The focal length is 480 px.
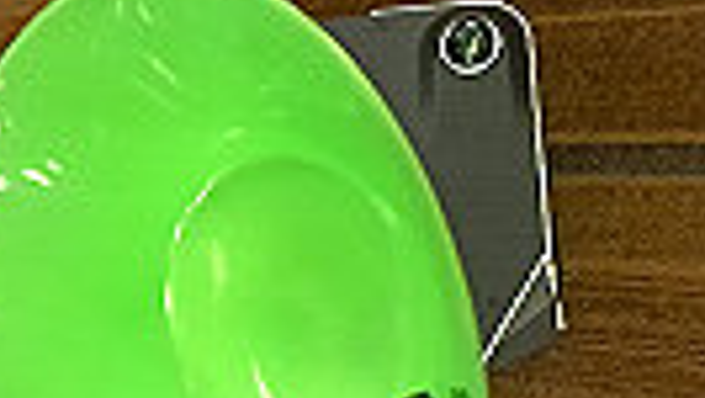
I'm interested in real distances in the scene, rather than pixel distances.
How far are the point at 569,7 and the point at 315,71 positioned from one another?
2.267ft

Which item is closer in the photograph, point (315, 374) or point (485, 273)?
point (315, 374)

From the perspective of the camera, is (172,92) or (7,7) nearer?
(172,92)

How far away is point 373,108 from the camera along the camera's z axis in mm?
124

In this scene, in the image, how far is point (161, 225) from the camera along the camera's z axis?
0.606ft

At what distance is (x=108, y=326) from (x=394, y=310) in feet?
0.36

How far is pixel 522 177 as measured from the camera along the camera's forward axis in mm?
408

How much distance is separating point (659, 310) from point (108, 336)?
67.3 cm

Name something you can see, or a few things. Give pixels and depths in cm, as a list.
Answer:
- green bowl [188,225]: 18.4 cm

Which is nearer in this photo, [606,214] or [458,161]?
[458,161]

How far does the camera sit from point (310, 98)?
14.6 cm

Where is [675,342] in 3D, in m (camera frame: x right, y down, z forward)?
(0.423, 0.188, 0.613)

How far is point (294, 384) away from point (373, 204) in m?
0.07

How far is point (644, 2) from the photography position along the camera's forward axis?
0.67 m

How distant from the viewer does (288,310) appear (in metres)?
0.17

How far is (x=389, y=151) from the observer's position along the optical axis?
0.13m

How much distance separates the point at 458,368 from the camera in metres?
0.12

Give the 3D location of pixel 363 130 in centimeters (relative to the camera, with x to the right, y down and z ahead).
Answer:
(0.3, -1.9, 13.4)
